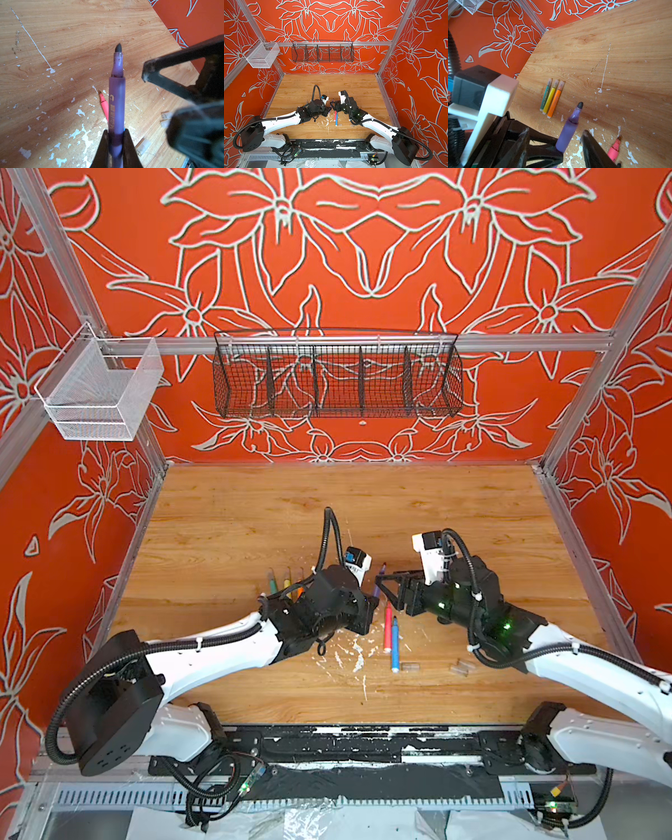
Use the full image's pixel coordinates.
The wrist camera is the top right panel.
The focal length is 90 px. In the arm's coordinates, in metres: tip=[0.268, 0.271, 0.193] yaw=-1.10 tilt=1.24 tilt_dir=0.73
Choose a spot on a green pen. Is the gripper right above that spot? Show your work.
Green pen: at (545, 97)
Going straight down, the gripper lands at: (571, 140)
Gap right in the picture ~ -0.164 m
Gap up in the picture ~ 0.173 m
Picture right, in the arm's axes = (cos(yaw), sin(yaw)) = (cos(-1.10), sin(-1.10)) = (0.454, -0.891)
Picture up, in the arm's axes = (-sin(yaw), cos(yaw)) = (0.891, 0.454)
Move = gap right * picture right + gap up * picture up = -0.164 * (0.454, -0.891) + 0.173 * (0.891, 0.454) = (0.080, 0.225) m
Goal = tip + move = (0.268, 0.271) + (0.080, 0.225) = (0.348, 0.496) m
Length of the move = sqrt(0.080**2 + 0.225**2) = 0.239 m
Lined up (within 0.02 m)? 0.239 >= 0.02, so no
